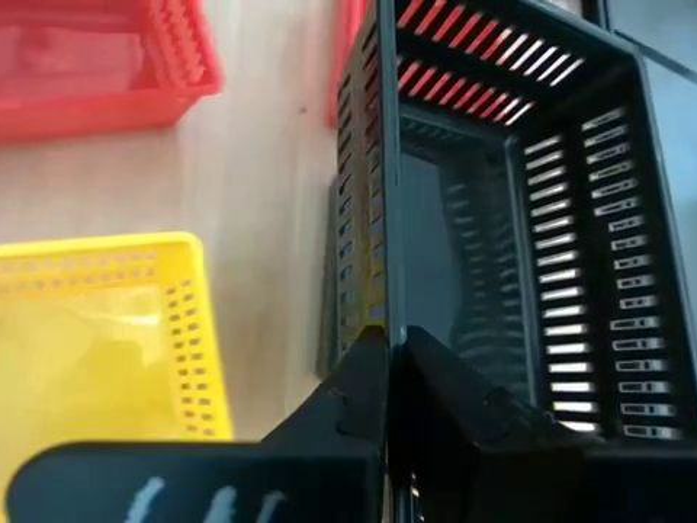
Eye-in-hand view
The camera sees the spot at (272, 124) at a depth of 299 millimetres.
The difference in camera distance, the spot at (279, 141) minus the spot at (462, 410), is 232 millimetres.
From the viewpoint of this photo, the spot at (218, 183) is 275 millimetres away.
The 3D distance between the spot at (500, 212) and the spot at (346, 34) comes to 193 millimetres.
Of the spot at (346, 34) and the spot at (500, 212), the camera is closer to the spot at (500, 212).
The real-world distance between the spot at (598, 254) and the spot at (279, 141) is approximately 199 millimetres.
